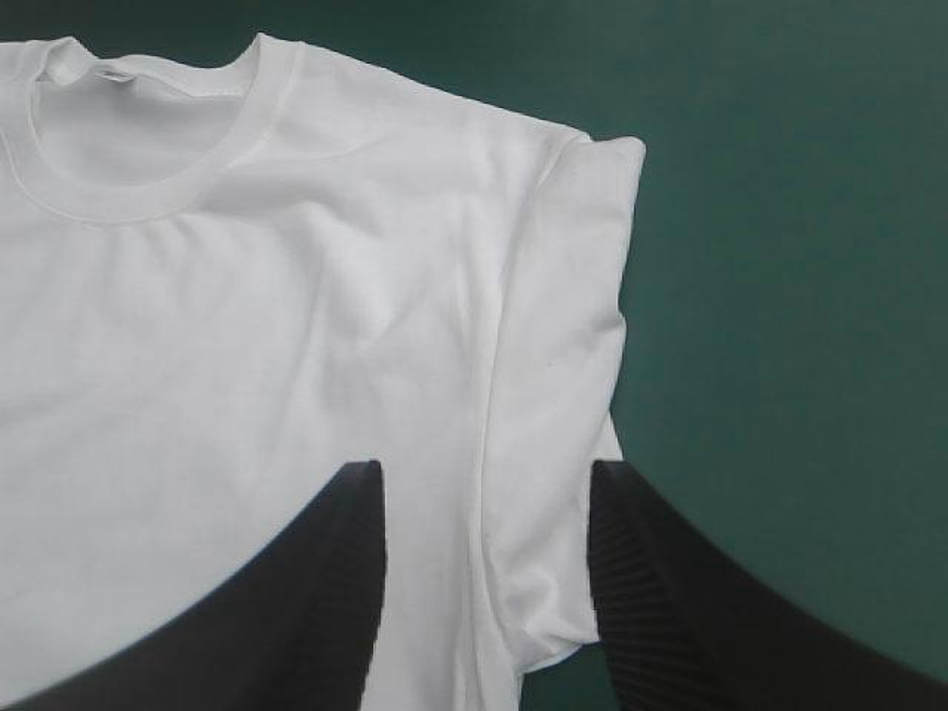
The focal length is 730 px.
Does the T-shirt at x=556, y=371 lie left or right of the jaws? Right
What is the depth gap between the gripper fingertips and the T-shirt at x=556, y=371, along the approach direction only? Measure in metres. 0.17 m
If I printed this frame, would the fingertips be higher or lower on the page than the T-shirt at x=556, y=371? Lower
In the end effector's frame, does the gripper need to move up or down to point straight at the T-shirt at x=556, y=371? Down
